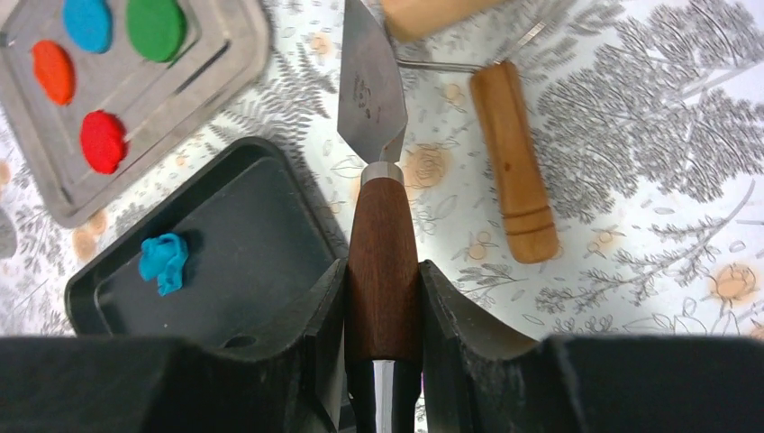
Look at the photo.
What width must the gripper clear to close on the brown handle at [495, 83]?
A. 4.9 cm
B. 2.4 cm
B
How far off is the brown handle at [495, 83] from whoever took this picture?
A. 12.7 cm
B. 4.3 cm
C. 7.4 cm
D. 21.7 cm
D
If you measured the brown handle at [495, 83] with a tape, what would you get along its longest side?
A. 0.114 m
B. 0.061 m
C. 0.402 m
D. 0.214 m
A
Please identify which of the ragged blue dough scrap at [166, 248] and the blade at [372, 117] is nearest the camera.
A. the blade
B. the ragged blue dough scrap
A
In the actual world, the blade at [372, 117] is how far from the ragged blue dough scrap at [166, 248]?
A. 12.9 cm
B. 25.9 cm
B
